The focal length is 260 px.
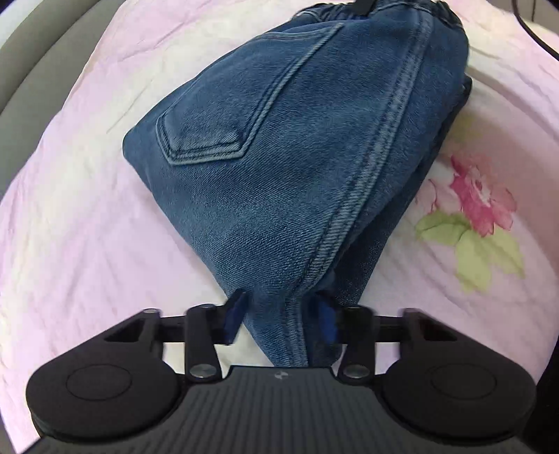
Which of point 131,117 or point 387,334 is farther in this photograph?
point 131,117

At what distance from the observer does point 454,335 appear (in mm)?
66

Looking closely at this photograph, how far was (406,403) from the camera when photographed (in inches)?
1.71

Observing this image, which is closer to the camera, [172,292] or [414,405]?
[414,405]

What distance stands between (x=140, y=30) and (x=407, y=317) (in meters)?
0.749

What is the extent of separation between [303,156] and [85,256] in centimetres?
26.3

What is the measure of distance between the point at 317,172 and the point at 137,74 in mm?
455

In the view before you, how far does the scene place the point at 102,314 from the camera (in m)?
0.203

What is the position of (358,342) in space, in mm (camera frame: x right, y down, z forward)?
(24, 34, 73)

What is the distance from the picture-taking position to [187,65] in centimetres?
29.6

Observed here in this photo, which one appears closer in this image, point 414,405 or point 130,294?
point 414,405

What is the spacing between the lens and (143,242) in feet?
0.707

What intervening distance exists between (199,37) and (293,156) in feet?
1.267

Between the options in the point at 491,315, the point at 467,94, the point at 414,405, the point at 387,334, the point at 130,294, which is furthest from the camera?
the point at 130,294

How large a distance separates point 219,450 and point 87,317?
0.261m

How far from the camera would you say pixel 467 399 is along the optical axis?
0.039 m

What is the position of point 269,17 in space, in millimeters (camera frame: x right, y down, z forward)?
(-18, -325, 292)

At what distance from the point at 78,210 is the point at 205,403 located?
0.341 metres

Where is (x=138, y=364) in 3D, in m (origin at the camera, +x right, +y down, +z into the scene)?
(-0.038, 0.035, 0.054)

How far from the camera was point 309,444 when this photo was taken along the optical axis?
37 millimetres

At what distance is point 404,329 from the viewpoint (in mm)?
79

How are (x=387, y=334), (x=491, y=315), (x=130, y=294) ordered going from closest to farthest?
(x=387, y=334)
(x=491, y=315)
(x=130, y=294)

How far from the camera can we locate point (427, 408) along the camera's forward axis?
0.134 feet
